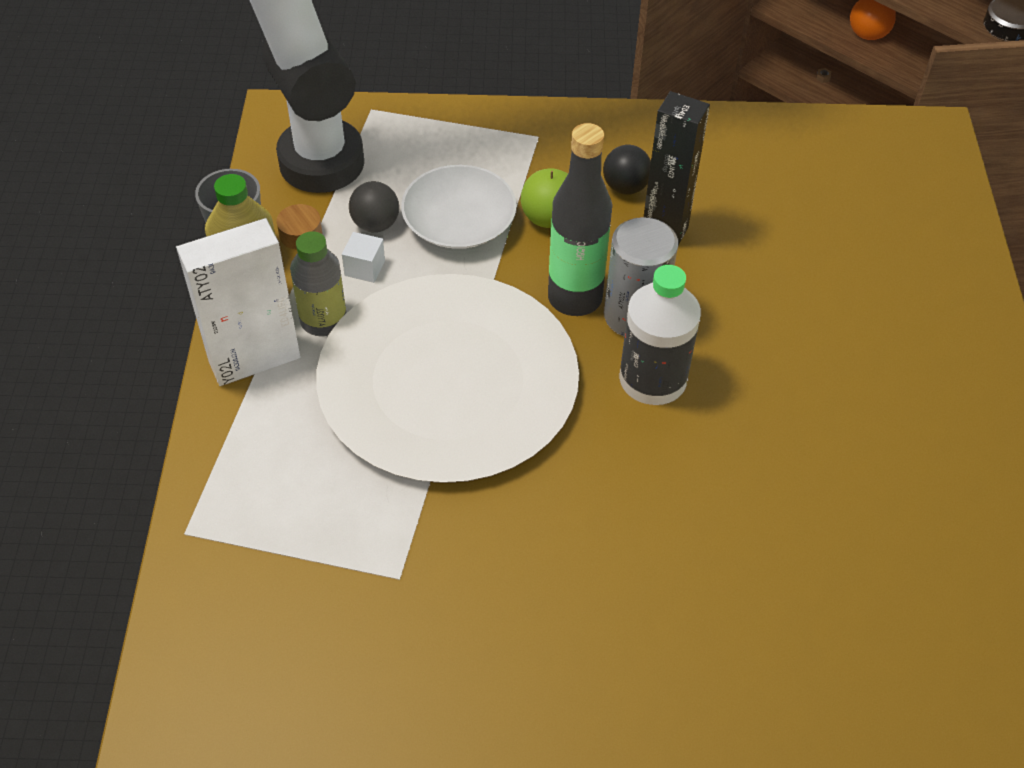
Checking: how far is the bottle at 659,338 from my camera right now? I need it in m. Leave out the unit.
1.22
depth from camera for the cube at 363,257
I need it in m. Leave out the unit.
1.37
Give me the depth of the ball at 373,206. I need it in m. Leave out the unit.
1.40
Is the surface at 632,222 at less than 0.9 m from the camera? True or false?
False.
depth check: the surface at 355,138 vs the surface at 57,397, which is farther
surface at 57,397
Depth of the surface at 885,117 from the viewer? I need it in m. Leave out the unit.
1.57
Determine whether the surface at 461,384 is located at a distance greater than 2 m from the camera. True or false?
False.
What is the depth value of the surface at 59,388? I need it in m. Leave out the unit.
2.42
